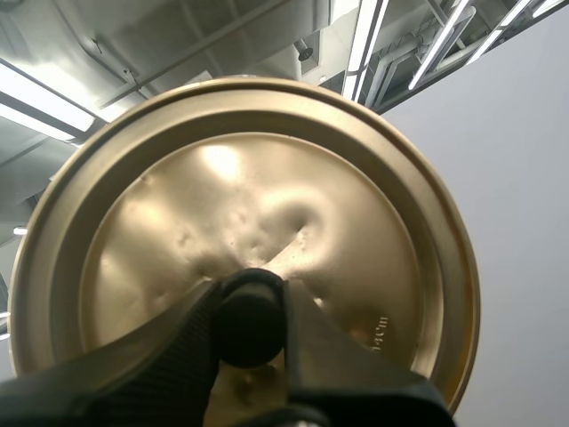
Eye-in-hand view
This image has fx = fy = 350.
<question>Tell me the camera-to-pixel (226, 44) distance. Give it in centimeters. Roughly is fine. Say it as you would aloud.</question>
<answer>Two hundred twenty-three centimetres.</answer>
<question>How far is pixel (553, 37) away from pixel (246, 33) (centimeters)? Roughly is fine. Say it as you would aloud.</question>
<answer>Two hundred one centimetres.</answer>
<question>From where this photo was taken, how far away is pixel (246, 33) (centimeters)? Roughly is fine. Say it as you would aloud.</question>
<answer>Two hundred twenty centimetres.</answer>
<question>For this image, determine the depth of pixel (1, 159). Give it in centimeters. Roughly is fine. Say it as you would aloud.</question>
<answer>Two hundred fifty-one centimetres.</answer>
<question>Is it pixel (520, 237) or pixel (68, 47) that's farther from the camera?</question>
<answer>Pixel (68, 47).</answer>
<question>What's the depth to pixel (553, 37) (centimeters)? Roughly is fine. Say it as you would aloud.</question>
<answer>Fifty-three centimetres.</answer>
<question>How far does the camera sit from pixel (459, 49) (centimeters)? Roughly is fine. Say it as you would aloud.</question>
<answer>Three hundred fifty-two centimetres.</answer>
